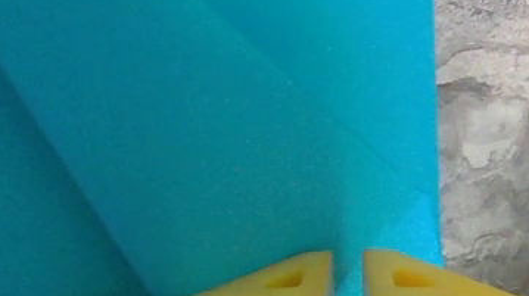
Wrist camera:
1. Lateral offset direction of the turquoise sheet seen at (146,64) relative to the TCP: left or right?
left
